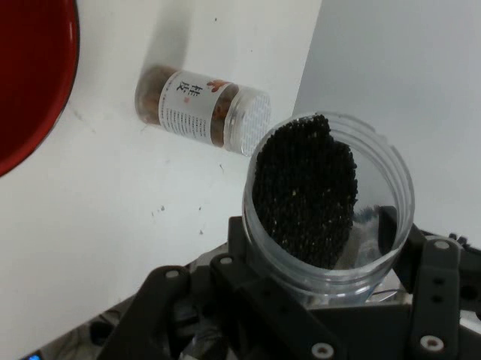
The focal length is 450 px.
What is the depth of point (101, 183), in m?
0.437
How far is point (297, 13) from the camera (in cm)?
74.9
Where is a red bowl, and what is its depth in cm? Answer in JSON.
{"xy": [39, 29], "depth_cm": 27.6}
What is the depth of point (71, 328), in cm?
46.0
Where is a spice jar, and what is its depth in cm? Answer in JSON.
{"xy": [209, 110], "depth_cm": 40.9}
